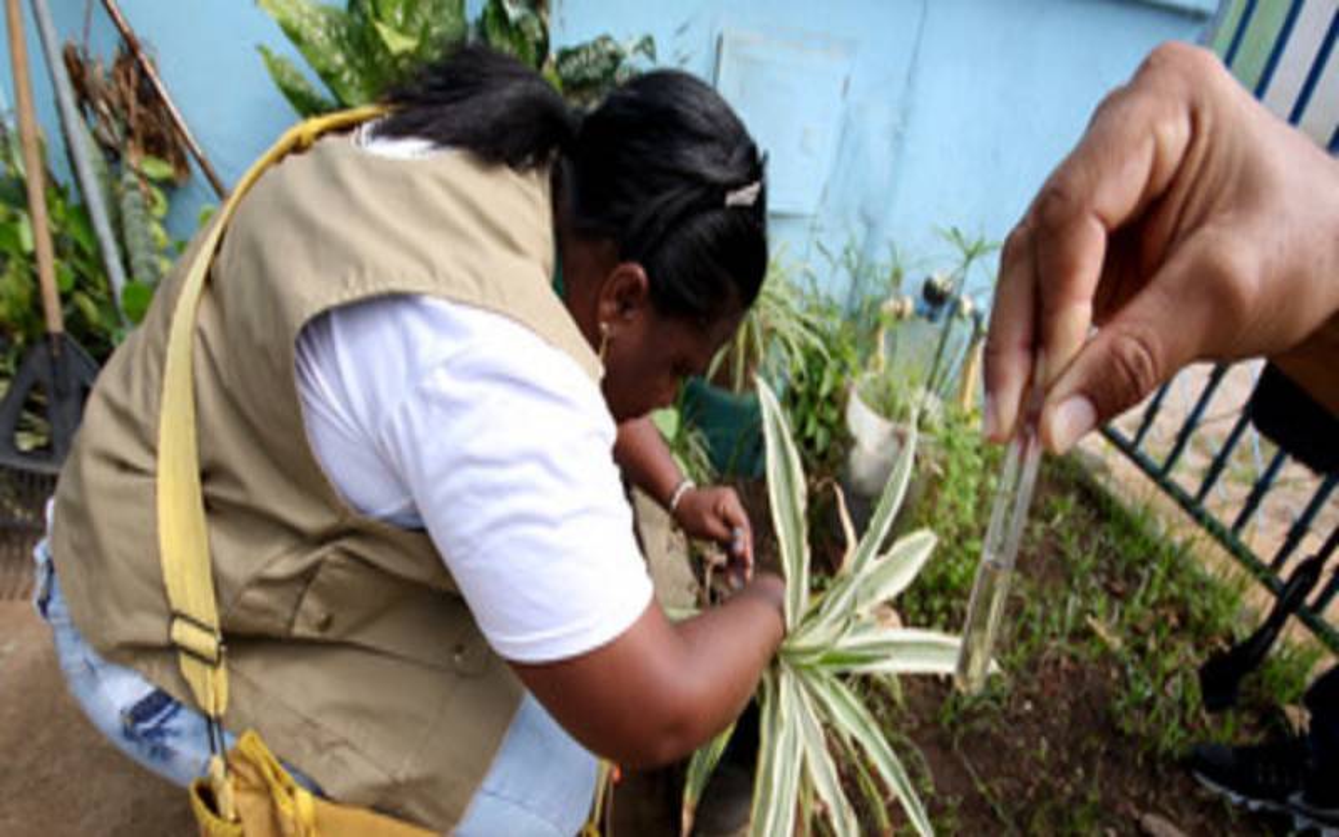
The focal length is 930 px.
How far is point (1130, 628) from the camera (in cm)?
164.6
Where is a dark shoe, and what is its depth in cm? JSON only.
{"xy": [1254, 772], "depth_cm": 131.4}
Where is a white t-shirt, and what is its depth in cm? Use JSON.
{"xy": [482, 462], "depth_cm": 67.2}
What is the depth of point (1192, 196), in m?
0.602
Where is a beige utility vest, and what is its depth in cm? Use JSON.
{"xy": [268, 498], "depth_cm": 77.0}
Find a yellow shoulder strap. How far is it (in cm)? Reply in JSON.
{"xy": [183, 447], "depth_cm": 77.9}
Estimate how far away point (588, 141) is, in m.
0.900
